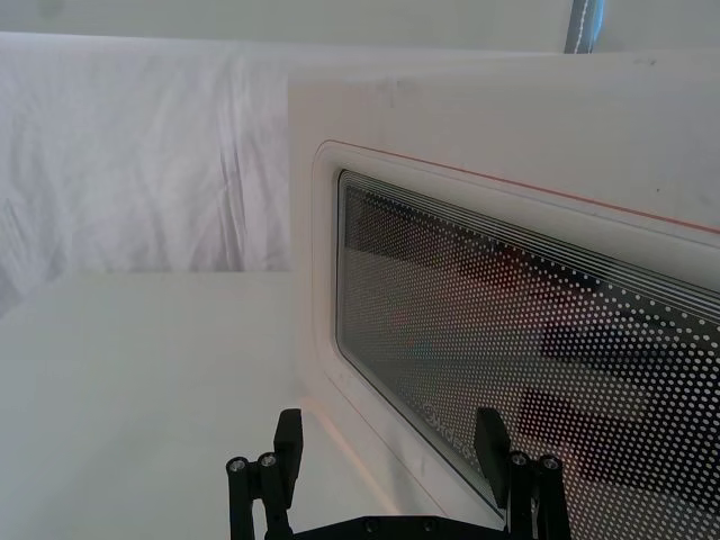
Please tell me the depth of the point at column 642, row 174 as seen from the camera. Round it. Answer: It's 12 centimeters away.
Give the depth of the point at column 63, row 56 relative to the camera. Round it. Answer: It's about 57 centimeters away.
what is distance of the point at column 692, row 352 to the camera
Round it. Answer: Roughly 13 centimeters.
What's the depth to the point at column 84, row 234? Round it. Answer: Its depth is about 64 centimeters.
What distance separates the point at column 692, row 352 from the point at column 63, row 56? Round it. Answer: Estimated: 72 centimeters.
Find the depth of the point at column 457, row 428. Round it. Answer: Looks like 22 centimeters.
